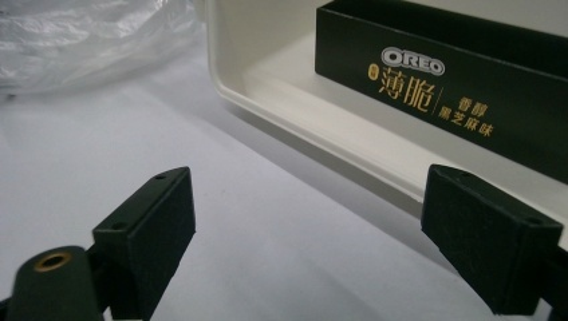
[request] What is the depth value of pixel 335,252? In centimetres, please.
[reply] 13.9
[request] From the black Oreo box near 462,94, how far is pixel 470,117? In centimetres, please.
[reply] 1.6
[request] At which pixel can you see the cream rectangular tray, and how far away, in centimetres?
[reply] 281,94, 23.1cm
